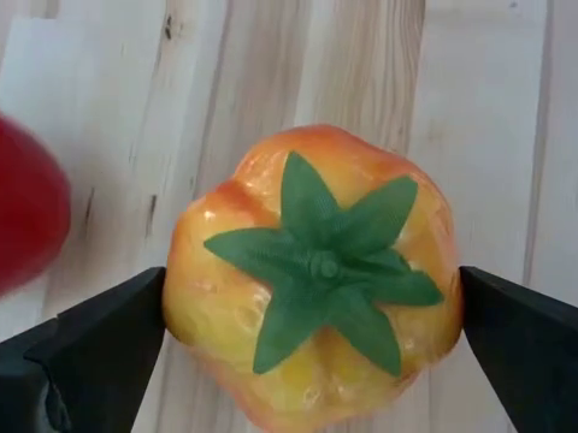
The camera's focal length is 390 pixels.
[INFO] point 142,99 camera range: 5.6in
[INFO] camera depth of the green stem at 308,277: 2.9in
[INFO] point 294,211 z distance from camera: 3.1in
[INFO] 3D dist the green stem at 308,277 to point 389,88: 3.4in
[INFO] direct distance point 237,96–point 272,397: 4.0in
